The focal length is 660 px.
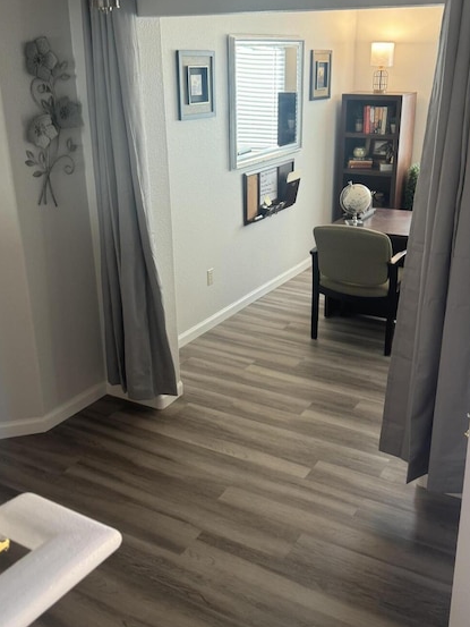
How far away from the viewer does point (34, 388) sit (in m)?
3.51

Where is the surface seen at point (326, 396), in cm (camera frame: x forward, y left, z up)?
(392, -54, -49)

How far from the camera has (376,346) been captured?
180 inches

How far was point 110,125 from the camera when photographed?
325cm

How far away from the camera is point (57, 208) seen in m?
3.40

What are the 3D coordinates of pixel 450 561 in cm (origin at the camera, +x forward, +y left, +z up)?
(265, -86, -99)

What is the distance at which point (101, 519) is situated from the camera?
2.91 meters

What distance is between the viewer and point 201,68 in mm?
4279

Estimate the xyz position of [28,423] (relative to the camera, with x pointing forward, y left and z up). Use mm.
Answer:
(3548, 1089, -579)

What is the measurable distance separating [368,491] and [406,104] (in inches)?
164

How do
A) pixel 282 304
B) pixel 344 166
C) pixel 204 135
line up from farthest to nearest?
1. pixel 344 166
2. pixel 282 304
3. pixel 204 135

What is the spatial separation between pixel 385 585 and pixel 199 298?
8.65ft

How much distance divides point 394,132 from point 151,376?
369 cm

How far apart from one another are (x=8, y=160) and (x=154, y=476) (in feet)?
5.38

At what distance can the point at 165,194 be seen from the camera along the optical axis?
11.9 ft

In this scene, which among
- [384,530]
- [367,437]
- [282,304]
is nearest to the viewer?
[384,530]

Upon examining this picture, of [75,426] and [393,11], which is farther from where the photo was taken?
[393,11]

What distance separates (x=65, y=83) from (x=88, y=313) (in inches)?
48.4

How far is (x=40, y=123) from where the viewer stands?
3156 millimetres

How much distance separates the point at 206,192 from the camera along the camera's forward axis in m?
4.60

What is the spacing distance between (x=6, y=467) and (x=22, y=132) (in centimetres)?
161

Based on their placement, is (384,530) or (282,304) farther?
(282,304)

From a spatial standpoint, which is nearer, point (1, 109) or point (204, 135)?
point (1, 109)
